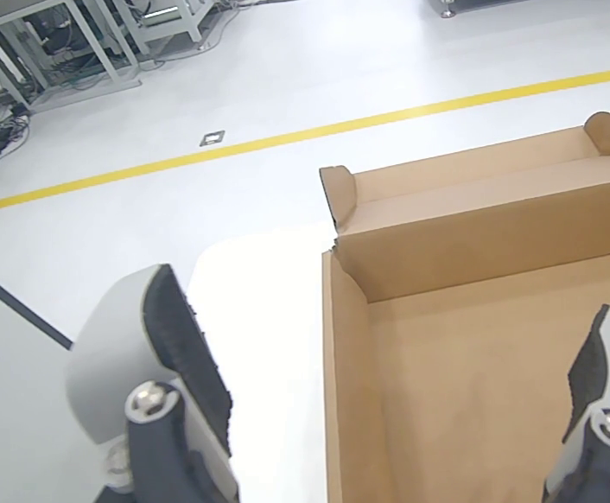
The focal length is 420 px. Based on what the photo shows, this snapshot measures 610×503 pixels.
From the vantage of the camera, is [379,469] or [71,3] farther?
[71,3]

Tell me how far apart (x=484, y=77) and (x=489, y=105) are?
12.14 inches

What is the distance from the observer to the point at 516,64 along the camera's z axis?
2.051m

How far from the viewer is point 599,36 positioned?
204.4 centimetres

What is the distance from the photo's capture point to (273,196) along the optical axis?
1789mm

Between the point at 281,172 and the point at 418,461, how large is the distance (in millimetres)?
1749

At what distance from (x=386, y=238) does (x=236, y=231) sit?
4.643 feet

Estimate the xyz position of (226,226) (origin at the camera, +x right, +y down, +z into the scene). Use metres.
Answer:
(-0.302, -0.094, 1.723)

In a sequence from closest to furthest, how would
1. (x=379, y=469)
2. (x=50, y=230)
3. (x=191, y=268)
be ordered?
(x=379, y=469) < (x=191, y=268) < (x=50, y=230)

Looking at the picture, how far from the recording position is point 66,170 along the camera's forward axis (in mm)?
2541

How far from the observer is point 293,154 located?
2004 mm

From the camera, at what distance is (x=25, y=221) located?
2248mm

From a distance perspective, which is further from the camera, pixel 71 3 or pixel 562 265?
pixel 71 3

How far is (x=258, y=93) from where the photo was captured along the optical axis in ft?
8.581

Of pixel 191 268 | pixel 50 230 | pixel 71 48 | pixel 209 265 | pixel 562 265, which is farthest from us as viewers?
pixel 71 48

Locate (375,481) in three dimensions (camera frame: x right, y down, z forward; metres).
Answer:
(0.037, 0.127, 0.214)

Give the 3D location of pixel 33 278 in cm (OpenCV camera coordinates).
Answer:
(-109.8, 11.4, 185.4)

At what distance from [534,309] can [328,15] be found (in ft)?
11.693

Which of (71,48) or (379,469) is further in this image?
(71,48)

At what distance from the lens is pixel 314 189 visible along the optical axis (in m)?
1.752

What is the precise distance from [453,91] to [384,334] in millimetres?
2036

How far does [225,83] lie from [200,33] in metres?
1.025

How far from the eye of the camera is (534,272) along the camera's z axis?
12.20 inches
